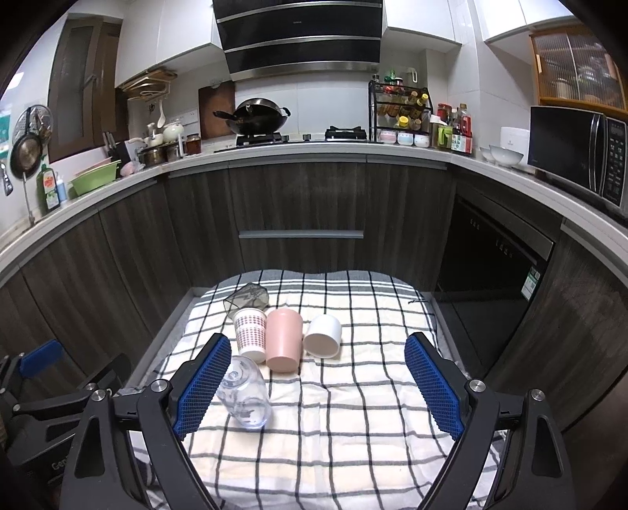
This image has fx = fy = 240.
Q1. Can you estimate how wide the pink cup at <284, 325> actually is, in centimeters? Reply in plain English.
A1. The real-world width of the pink cup at <284, 325> is close to 6.6 cm.

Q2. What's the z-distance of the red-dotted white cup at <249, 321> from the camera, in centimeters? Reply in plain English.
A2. Looking through the camera, the red-dotted white cup at <249, 321> is about 44.5 cm away.

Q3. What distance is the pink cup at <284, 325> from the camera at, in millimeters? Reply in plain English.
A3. The range from the camera to the pink cup at <284, 325> is 437 mm.

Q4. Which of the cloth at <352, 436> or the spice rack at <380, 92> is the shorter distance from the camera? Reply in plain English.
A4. When the cloth at <352, 436> and the spice rack at <380, 92> are compared by distance to the camera, the closer is the cloth.

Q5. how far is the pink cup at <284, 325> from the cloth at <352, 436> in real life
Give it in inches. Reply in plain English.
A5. The distance separating the cloth at <352, 436> and the pink cup at <284, 325> is roughly 9.1 in.

